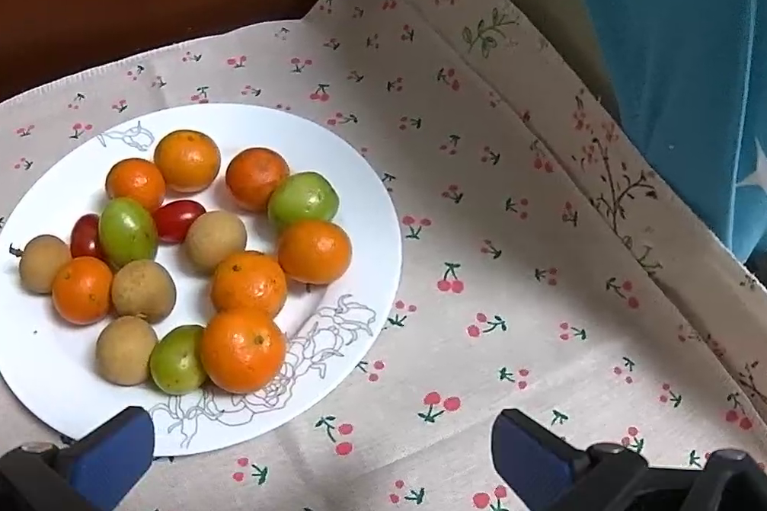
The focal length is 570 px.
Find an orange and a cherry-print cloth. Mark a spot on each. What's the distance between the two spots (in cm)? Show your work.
Orange: pixel (243, 348), depth ≈ 20.5 cm
Cherry-print cloth: pixel (564, 289), depth ≈ 25.4 cm
Gap in the image plane ≈ 14.6 cm
Depth gap = 25.4 - 20.5 = 4.9 cm
Straight-line distance = √(gap in the image plane² + depth gap²) = √(14.6² + 4.9²) = 15.4 cm
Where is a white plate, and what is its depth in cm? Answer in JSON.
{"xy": [44, 359], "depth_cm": 23.0}
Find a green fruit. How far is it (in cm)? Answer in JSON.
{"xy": [124, 228], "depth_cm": 24.3}
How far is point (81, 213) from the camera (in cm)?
28.3
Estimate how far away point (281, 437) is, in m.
0.22
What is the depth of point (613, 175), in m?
0.22
